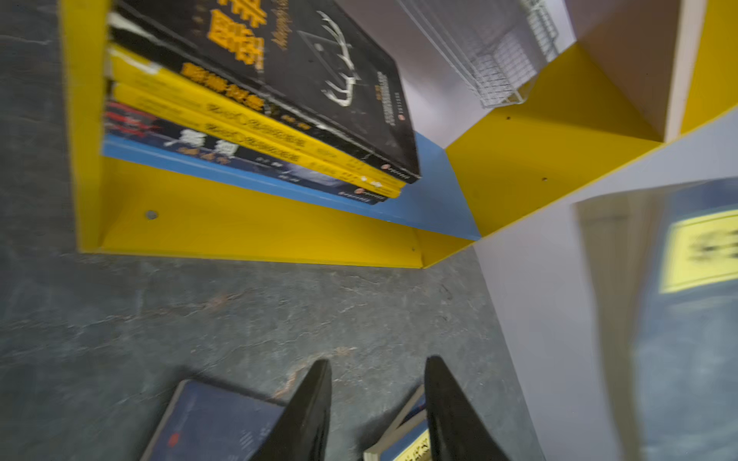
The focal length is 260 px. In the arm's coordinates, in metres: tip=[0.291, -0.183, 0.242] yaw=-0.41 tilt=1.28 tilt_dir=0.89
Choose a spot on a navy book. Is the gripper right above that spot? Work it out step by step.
Navy book: at (216, 423)
Where the gripper would land: (197, 428)
Gap right in the image ≈ 0.014 m
Gap up in the image ≈ 0.004 m
Image right, in the arm's axes = (cos(yaw), sin(yaw)) = (cos(-0.41), sin(-0.41)) = (0.917, -0.399)
Image up, in the arm's axes = (-sin(yaw), cos(yaw)) = (0.399, 0.917)
Move = gap right × image right + gap up × image up = 0.014 × (0.917, -0.399) + 0.004 × (0.399, 0.917) = (0.014, -0.002) m
Target = tip + move = (0.291, -0.183) + (0.014, -0.002) = (0.305, -0.185) m
Distance to move = √(0.014² + (-0.002)²) = 0.014 m
Lined up (within 0.02 m)? 0.014 < 0.02, so yes
